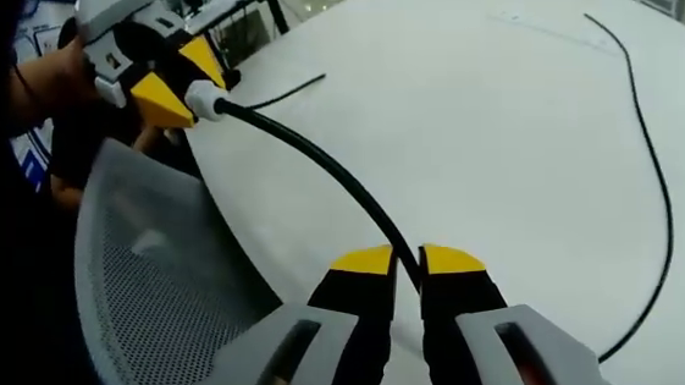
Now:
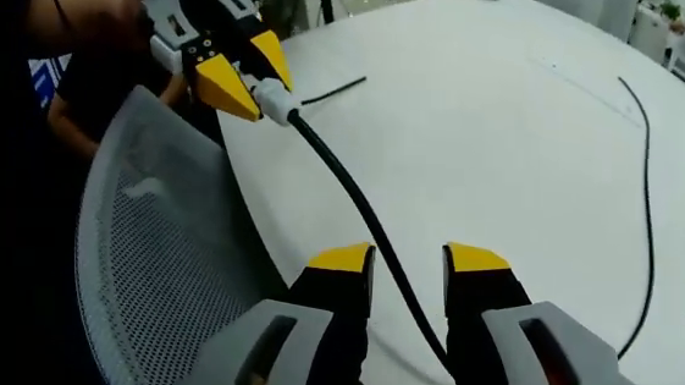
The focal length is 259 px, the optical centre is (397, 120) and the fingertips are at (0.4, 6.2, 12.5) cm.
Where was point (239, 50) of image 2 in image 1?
[172, 65]
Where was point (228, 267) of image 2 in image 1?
[224, 297]
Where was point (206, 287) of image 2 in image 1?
[204, 321]
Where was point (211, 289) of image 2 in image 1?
[209, 321]
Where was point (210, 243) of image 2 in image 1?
[202, 277]
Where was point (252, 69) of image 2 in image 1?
[183, 77]
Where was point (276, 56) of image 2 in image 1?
[205, 60]
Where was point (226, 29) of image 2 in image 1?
[158, 50]
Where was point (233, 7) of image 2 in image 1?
[162, 28]
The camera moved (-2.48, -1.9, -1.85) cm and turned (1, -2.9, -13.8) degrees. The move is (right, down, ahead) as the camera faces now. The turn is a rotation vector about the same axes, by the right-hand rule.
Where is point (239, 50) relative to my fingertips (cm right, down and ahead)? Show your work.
In image 1: (172, 65)
Lens distortion: too large to triangulate
Depth ≈ 15.1 cm
Right of the camera ≈ -10.9 cm
Down from the camera ≈ -4.8 cm
From the fingertips = (right, down, depth) - fingertips = (-10.9, -4.8, 15.1) - (0.4, 6.2, 12.5) = (-11.3, -11.0, 2.6) cm
If I closed now, would that point be between the fingertips? no
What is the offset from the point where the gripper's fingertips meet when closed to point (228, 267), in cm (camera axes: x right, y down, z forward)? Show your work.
In image 1: (224, 297)
Lens distortion: too large to triangulate
Depth ≈ 18.7 cm
Right of the camera ≈ -16.8 cm
Down from the camera ≈ 14.7 cm
From the fingertips = (right, down, depth) - fingertips = (-16.8, 14.7, 18.7) - (0.4, 6.2, 12.5) = (-17.2, 8.5, 6.2) cm
If I closed now, would that point be between the fingertips? no
